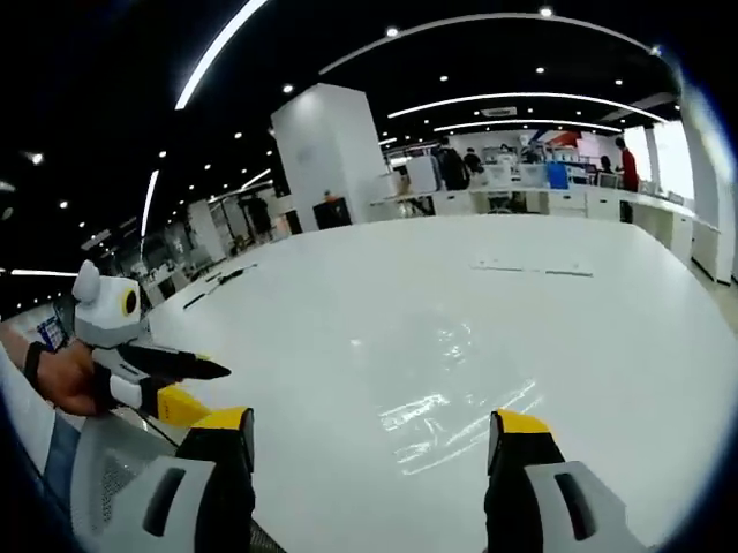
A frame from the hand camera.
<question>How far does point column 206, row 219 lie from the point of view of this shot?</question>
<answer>approximately 474 cm</answer>
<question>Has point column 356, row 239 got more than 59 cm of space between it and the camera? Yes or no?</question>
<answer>yes</answer>
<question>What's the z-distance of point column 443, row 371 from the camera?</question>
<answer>approximately 28 cm</answer>
